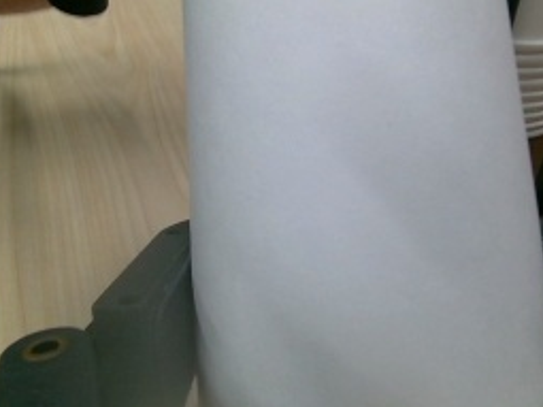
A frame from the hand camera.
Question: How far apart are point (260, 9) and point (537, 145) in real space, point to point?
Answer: It comes to 169 millimetres.

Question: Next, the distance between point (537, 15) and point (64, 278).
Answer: Estimated: 195 millimetres.

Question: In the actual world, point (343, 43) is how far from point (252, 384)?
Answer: approx 45 millimetres

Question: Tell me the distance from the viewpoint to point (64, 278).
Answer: About 179 millimetres.

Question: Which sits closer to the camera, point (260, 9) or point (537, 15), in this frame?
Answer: Point (260, 9) is the nearer one.

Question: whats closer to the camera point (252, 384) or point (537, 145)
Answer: Point (252, 384) is the nearer one.

